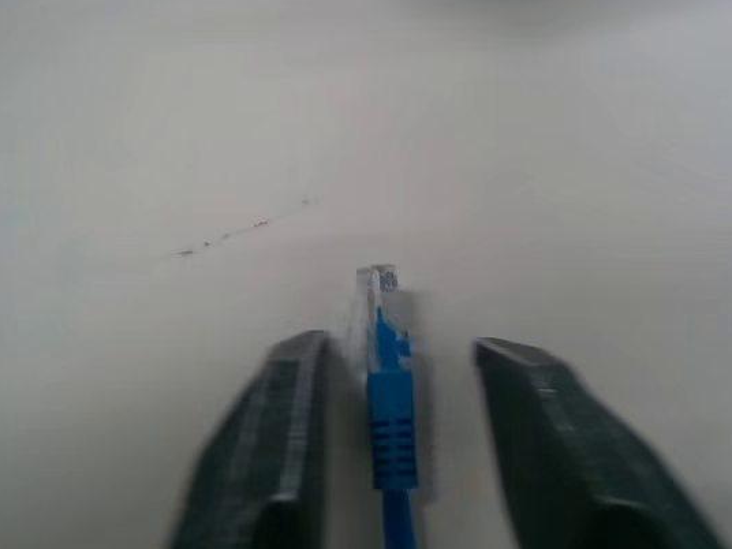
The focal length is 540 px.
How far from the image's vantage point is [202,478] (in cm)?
6.2

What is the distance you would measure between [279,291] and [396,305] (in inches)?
1.00

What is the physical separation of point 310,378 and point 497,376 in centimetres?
3.2

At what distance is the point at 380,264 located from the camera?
11.7 cm

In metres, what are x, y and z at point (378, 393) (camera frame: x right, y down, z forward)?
(0.002, 0.021, 0.094)

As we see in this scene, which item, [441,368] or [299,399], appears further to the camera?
[441,368]

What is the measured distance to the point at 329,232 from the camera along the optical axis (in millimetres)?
120

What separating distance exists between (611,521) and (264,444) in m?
0.042

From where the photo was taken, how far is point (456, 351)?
11.1 cm

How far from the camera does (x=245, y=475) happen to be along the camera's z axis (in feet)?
0.203

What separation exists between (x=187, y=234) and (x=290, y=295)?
27 millimetres

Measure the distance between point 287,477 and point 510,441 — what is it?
38mm

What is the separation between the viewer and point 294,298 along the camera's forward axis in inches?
4.55

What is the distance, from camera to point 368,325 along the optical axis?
11.0cm

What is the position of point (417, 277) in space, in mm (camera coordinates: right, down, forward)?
(11, 1, 116)

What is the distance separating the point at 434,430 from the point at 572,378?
37 millimetres

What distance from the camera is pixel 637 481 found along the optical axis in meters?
0.063

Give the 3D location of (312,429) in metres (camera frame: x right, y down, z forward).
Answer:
(-0.007, 0.020, 0.068)

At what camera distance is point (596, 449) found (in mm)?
66
